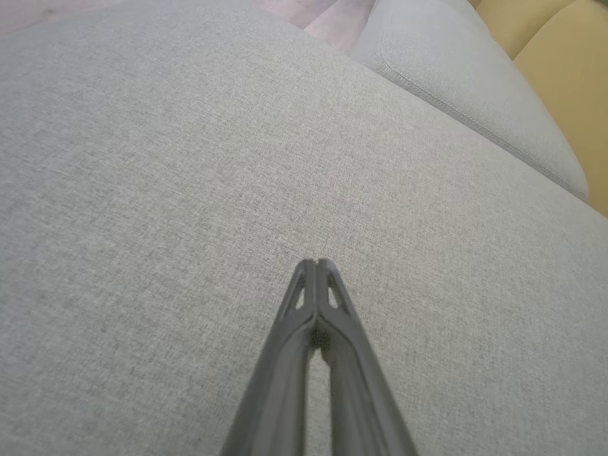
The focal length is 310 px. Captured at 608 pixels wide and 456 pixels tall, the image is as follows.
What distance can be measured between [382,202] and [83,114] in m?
0.177

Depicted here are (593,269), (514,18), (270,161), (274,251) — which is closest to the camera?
(274,251)

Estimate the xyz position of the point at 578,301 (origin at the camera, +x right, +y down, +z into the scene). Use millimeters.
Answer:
(211, 56, 222)

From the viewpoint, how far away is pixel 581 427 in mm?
160

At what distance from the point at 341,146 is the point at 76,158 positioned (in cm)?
15.7

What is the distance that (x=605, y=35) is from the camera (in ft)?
2.807

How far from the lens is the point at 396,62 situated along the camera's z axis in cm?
55.4

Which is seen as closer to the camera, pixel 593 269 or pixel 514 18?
pixel 593 269

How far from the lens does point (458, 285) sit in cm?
18.6

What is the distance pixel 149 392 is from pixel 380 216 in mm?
151

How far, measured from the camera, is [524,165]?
374 mm

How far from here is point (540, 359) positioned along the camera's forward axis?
0.176 meters

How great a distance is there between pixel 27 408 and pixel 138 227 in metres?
0.075

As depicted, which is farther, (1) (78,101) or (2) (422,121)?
(2) (422,121)

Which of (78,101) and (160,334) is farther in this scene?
(78,101)

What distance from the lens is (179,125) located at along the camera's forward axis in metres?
0.183

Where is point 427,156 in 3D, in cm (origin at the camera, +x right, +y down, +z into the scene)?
(10.7, -6.2, 26.7)

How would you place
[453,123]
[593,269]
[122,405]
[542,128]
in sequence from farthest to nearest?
[542,128]
[453,123]
[593,269]
[122,405]

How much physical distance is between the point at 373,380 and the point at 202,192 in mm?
129

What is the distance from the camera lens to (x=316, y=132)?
0.227 meters

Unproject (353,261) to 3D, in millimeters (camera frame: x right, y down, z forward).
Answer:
(27, 18, 168)

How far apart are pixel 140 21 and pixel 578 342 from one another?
1.319ft

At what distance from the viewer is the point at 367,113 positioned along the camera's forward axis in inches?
10.81
